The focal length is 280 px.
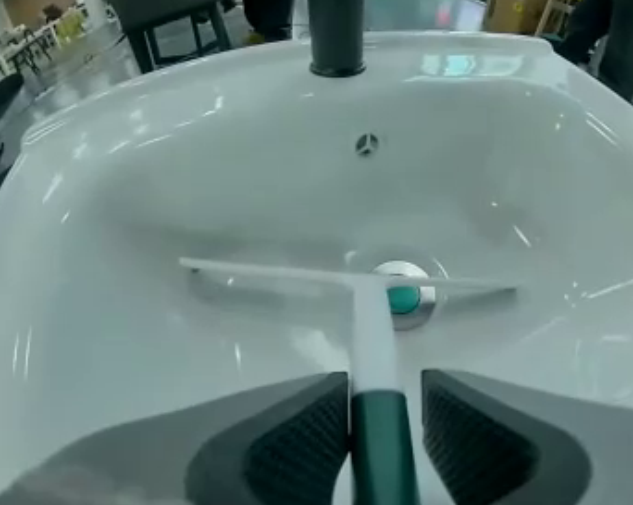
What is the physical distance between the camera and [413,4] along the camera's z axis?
2021mm

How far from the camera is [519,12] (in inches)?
50.90

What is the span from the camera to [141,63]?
3.194 ft

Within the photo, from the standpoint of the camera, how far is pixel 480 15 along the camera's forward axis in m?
1.84

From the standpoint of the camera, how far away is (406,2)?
206.7 cm

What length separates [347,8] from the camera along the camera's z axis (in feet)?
0.47

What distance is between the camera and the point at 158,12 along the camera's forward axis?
2.303 ft

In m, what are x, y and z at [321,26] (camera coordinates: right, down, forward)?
(-0.003, -0.153, 0.156)

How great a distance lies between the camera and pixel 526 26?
136.9 centimetres

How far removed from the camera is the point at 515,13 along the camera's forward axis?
1329 mm

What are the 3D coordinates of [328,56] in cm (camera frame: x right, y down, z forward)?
(0.4, -14.0, 17.3)
